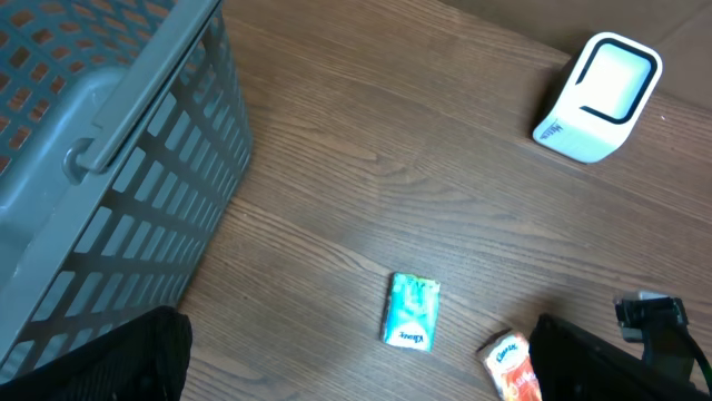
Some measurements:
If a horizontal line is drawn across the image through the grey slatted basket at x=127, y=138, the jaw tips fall below it.
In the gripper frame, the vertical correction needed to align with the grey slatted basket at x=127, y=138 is 2.7 centimeters up.
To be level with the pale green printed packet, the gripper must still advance 22.8 centimeters.
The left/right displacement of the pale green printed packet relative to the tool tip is 6.1 centimeters to the right.
